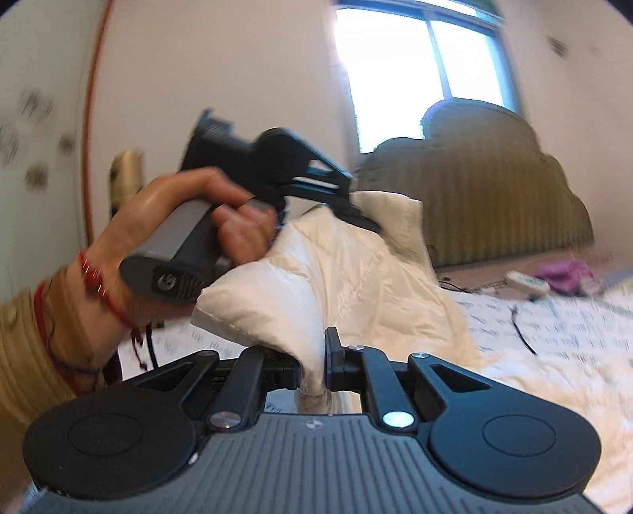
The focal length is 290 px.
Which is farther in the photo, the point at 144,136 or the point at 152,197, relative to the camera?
the point at 144,136

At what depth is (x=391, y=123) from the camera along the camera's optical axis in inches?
45.56

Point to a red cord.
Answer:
[99,289]

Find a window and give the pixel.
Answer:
(415,71)

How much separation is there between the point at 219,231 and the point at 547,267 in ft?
3.667

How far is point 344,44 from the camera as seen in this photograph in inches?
40.35

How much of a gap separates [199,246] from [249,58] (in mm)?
1198

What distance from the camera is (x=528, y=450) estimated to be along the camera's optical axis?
38mm

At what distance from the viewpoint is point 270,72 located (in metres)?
1.005

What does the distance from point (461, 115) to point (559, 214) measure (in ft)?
2.850

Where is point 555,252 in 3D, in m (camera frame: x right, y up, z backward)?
(1.337, 0.073, -1.223)

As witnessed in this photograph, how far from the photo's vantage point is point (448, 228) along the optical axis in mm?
1157

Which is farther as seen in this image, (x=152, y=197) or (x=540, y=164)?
(x=540, y=164)

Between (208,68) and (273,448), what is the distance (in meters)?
1.319

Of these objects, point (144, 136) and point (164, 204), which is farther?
point (144, 136)

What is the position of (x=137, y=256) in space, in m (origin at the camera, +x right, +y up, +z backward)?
(-0.089, 0.005, -0.130)

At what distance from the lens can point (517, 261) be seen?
1167mm

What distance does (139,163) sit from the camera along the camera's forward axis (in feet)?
2.699

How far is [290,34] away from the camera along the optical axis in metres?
0.978
